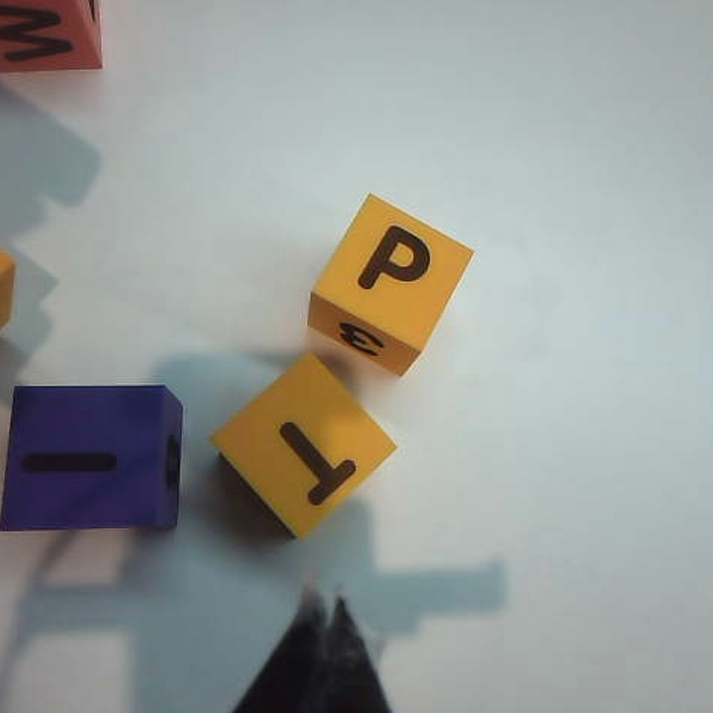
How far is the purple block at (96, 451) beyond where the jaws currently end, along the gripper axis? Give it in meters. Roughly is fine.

Approx. 0.12 m

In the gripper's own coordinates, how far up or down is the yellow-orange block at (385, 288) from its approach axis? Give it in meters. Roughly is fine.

Down by 0.04 m

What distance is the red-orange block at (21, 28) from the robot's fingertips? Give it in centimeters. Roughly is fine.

Approx. 31 cm

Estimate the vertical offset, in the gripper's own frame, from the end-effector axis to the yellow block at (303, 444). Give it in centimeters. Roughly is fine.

Down by 8 cm

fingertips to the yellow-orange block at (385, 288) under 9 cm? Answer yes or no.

No

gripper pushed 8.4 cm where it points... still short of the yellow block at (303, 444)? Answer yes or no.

Yes

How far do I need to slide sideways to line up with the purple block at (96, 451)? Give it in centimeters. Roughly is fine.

Left by 10 cm

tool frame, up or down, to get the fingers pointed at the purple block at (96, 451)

Down

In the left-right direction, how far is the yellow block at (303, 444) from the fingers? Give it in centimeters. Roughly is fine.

Left by 3 cm

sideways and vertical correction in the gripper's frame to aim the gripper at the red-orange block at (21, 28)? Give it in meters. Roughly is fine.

Left by 0.16 m, up by 0.04 m

